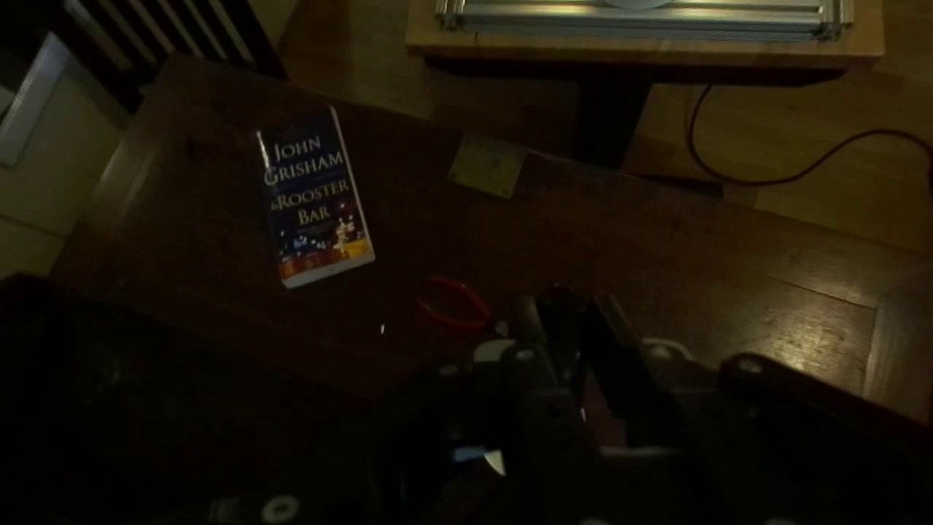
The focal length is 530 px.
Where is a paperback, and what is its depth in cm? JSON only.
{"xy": [314, 194], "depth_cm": 60.6}
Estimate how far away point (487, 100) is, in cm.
148.0
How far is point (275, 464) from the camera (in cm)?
56.4
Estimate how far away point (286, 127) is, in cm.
63.3
